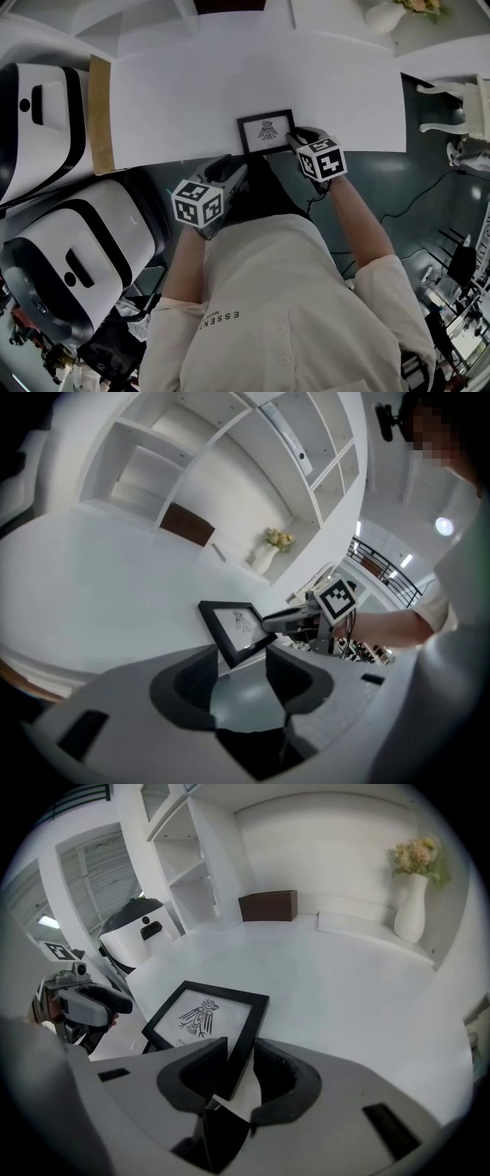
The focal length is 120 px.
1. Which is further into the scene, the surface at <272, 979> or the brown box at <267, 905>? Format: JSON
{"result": "brown box at <267, 905>"}
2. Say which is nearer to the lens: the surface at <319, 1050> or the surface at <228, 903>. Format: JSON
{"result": "surface at <319, 1050>"}
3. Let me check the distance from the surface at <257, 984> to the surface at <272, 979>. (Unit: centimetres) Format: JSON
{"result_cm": 2.7}
